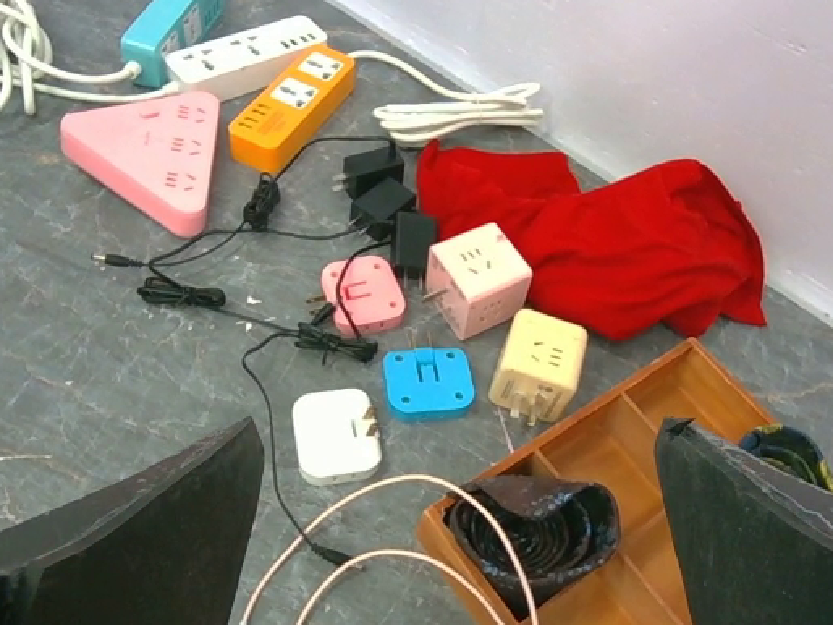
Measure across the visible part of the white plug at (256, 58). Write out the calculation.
Actual span ≈ 15.4 cm
Opposite edges: (177, 82), (325, 39)
Span in pixels = √((325 − 177)² + (82 − 39)²) = 154 px
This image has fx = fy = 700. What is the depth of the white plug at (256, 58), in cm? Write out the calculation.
Distance = focal length × actual span / span in pixels = 700 × 15.4 / 154 = 70.0 cm
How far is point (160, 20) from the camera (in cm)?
64.5
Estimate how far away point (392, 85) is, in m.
0.729
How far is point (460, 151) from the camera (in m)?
0.672
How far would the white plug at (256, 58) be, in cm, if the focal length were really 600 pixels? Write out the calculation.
Distance = focal length × actual span / span in pixels = 600 × 15.4 / 154 = 60.0 cm
